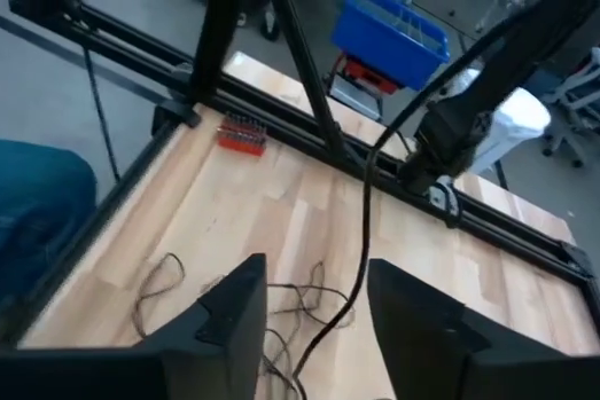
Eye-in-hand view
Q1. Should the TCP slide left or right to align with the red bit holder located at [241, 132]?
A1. Left

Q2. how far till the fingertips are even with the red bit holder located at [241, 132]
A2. About 431 millimeters

